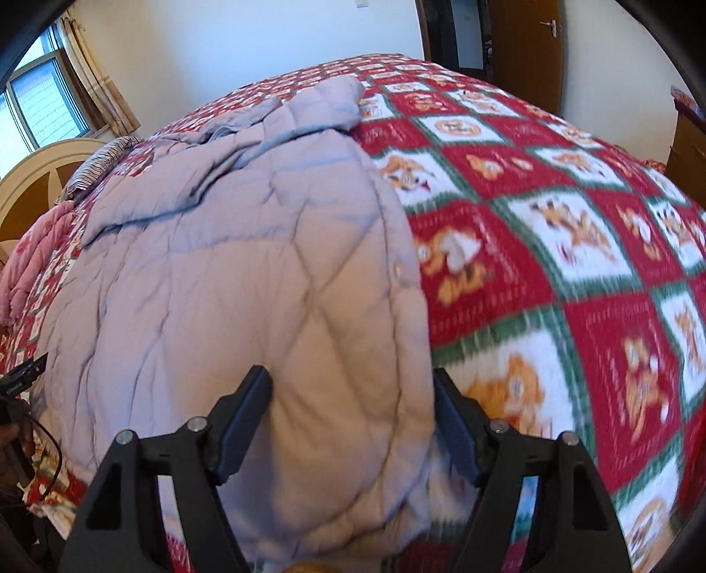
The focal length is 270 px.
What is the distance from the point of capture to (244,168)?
0.23m

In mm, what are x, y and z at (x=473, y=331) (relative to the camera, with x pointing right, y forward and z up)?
(59, 113, -14)

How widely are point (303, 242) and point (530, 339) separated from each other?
125mm

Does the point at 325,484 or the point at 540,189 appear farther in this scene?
the point at 540,189

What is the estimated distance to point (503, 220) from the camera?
0.14 meters

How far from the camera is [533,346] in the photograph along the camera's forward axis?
0.313ft

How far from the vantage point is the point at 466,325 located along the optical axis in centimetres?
11.6

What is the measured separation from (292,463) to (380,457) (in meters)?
0.03

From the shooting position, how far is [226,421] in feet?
0.24

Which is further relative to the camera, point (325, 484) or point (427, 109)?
point (427, 109)

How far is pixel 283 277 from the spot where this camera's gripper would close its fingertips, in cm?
5.9

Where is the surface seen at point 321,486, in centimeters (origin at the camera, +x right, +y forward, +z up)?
(-0.8, 8.1, -6.7)

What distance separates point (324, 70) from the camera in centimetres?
73.3

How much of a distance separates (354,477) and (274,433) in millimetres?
36

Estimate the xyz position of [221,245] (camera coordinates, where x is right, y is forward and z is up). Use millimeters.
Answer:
(-82, 165, 37)

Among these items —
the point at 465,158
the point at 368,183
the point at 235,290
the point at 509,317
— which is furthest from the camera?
the point at 465,158

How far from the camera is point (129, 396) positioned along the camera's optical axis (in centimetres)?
11.1

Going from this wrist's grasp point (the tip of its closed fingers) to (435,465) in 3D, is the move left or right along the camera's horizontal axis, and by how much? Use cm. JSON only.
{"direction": "right", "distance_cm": 3.3}

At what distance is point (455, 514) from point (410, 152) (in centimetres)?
26.4

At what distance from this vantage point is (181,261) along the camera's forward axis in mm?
168

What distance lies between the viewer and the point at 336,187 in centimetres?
16.8

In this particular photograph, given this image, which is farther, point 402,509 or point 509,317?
point 509,317

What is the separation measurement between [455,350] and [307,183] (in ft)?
0.48

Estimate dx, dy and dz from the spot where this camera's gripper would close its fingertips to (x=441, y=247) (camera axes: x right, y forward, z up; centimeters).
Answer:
(5.5, 1.9, 6.8)

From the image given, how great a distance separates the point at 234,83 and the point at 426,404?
2505mm

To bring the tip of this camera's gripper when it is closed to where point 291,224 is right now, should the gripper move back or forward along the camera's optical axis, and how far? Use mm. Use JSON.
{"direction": "forward", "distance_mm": 29}

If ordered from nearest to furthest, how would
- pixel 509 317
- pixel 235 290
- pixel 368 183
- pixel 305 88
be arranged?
pixel 509 317, pixel 235 290, pixel 368 183, pixel 305 88
